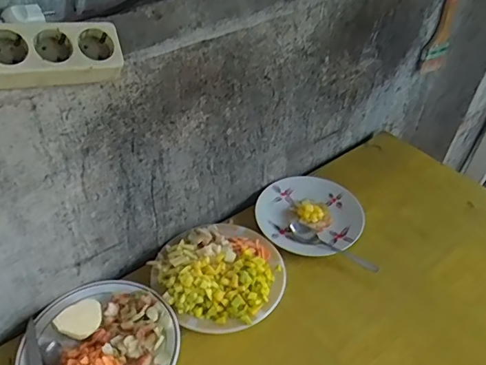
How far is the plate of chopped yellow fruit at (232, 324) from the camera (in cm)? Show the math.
Edges: (150, 278), (286, 278)
Actual size parallel to the image plane ≈ 23.1 cm
Size in the image = 286 − 150 = 136 px
Focal length ≈ 460 px
Depth = focal length × actual size / size in the image = 460 × 23.1 / 136 = 78.1 cm
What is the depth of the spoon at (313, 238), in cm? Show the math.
Edges: (289, 226), (378, 271)
Actual size parallel to the image plane ≈ 18.2 cm
Size in the image = √((378 − 289)² + (271 − 226)²) = 100 px
Depth = focal length × actual size / size in the image = 460 × 18.2 / 100 = 83.7 cm
